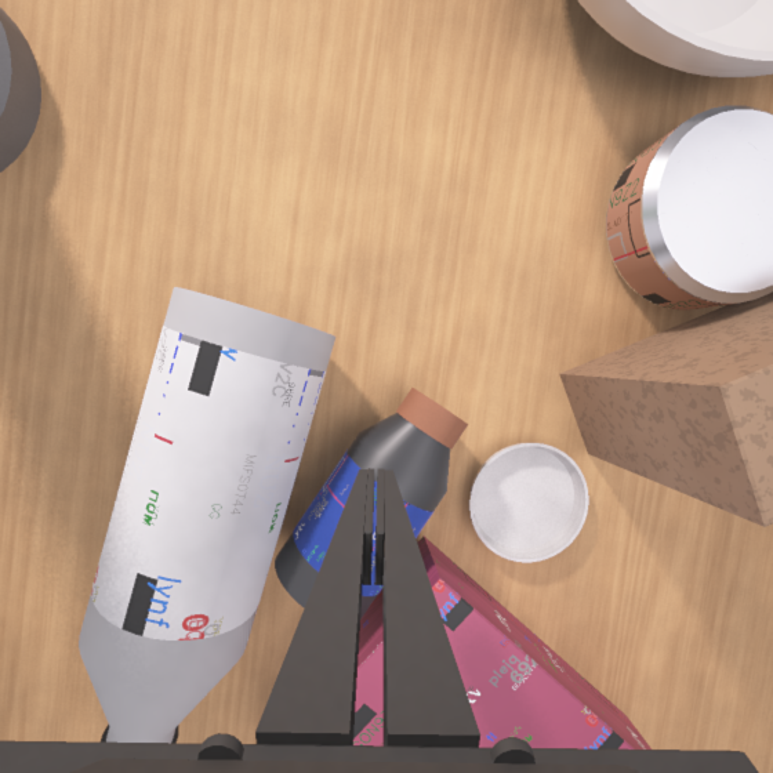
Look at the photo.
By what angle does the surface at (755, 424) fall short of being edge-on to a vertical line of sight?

90°.

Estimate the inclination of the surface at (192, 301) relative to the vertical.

60°.

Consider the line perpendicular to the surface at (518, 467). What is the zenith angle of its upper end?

0°.

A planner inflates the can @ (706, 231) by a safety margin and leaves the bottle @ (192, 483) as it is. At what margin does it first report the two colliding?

0.141 m.

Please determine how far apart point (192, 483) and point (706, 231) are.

0.230 m.

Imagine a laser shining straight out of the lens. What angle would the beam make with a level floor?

84°.

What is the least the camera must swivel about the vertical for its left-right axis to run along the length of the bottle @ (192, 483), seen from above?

73°.

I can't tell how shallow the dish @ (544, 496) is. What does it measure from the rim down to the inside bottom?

0.008 m.

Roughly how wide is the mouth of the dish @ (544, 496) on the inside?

0.057 m.

